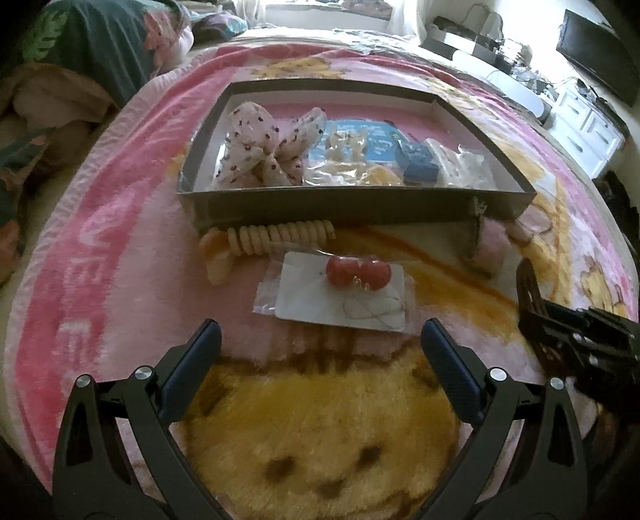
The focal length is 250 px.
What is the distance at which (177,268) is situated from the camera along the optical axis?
0.137 metres

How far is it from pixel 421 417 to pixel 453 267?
0.332 feet

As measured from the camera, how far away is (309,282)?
0.130m

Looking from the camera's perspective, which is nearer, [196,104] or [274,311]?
[274,311]

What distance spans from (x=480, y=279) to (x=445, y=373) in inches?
3.94

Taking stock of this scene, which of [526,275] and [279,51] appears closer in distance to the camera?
[526,275]

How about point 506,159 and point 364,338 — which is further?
point 506,159

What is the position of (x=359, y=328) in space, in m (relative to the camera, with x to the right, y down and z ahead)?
(0.021, 0.038, 0.122)

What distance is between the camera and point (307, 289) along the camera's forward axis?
12.8cm

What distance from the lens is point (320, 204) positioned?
141 millimetres

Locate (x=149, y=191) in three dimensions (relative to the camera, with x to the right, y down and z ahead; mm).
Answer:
(-153, -58, 178)

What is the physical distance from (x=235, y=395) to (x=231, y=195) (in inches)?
4.07

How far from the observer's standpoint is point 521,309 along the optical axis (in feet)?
0.427

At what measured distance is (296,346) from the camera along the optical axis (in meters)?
0.116

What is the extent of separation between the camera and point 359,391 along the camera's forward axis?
105 mm

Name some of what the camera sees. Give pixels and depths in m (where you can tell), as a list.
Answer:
- white dotted fabric bow (260, 148): 0.169 m
- white dresser (580, 124)
- white earring card (344, 298): 0.127 m
- dark floral pillow (100, 44)
- blue card (383, 144): 0.229 m
- open dark-walled box (352, 204): 0.145 m

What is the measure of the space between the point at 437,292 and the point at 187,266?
0.157m

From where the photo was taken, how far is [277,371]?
107 millimetres
